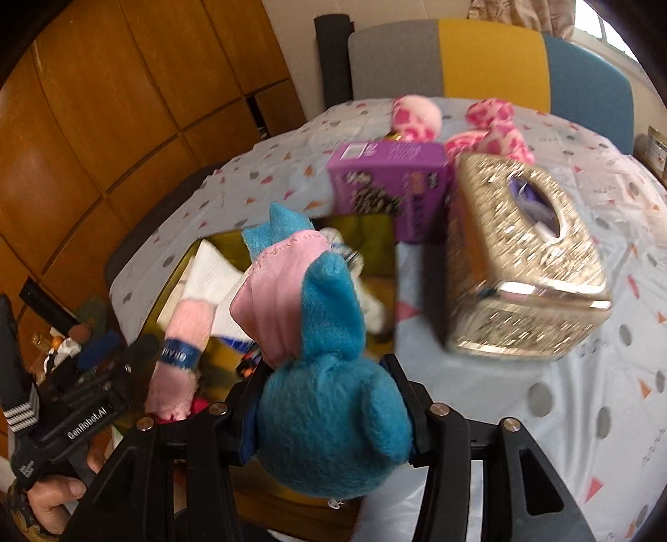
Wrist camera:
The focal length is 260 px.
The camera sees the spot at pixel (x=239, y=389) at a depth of 9 cm.
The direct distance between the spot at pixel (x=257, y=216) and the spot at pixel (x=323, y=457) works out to 40 cm.
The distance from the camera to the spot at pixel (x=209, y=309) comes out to 25 cm.
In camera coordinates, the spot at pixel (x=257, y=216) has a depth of 40 cm.
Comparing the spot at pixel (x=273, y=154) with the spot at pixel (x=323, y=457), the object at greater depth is the spot at pixel (x=273, y=154).
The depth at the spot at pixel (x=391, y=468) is 7 cm.
